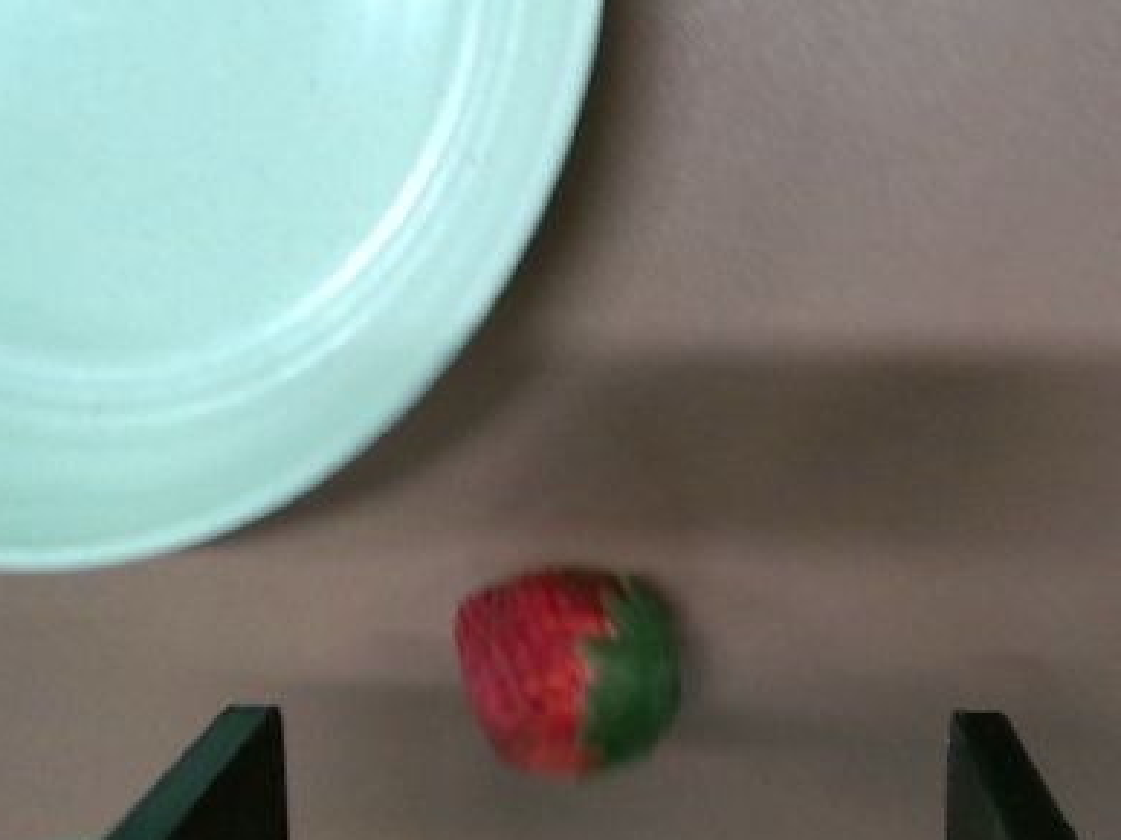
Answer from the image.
1. width of the strawberry at (569, 647)?
1.3 inches
2. How far is the strawberry at (569, 647) from where the picture was taken?
A: 6.6 inches B: 9.9 inches
A
